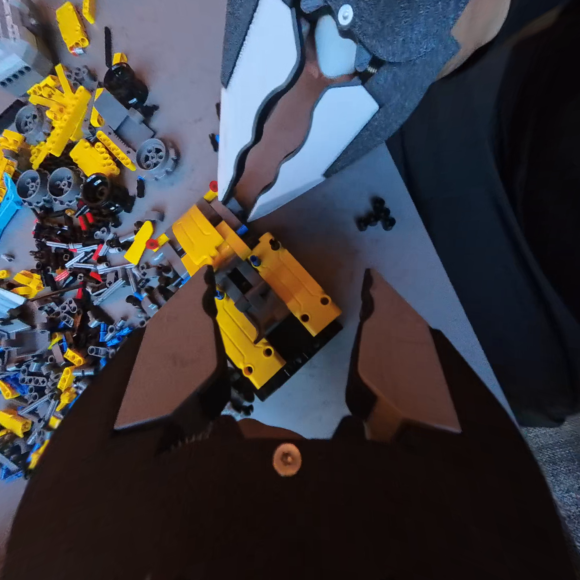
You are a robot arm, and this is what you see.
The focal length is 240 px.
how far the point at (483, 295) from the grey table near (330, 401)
192 millimeters

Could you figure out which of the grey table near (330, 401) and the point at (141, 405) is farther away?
The grey table near (330, 401) is further away.

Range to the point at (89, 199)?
The point at (89, 199) sits about 215 millimeters away.

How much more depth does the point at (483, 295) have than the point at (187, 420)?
The point at (483, 295) sits 177 millimeters further back.

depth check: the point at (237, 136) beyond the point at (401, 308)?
Yes.

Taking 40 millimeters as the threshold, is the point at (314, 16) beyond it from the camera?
Yes.

